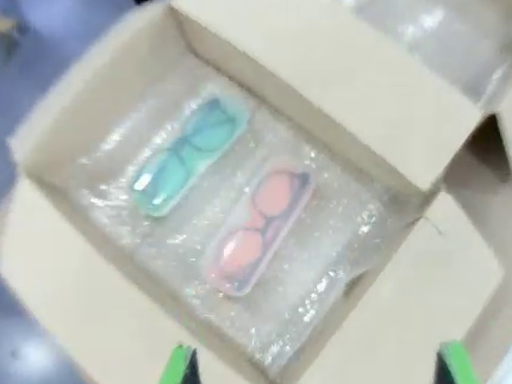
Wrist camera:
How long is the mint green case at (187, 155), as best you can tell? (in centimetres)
Roughly 16.3 centimeters

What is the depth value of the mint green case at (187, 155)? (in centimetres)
Roughly 46.7 centimeters

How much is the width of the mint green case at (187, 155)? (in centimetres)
Roughly 5.0 centimeters

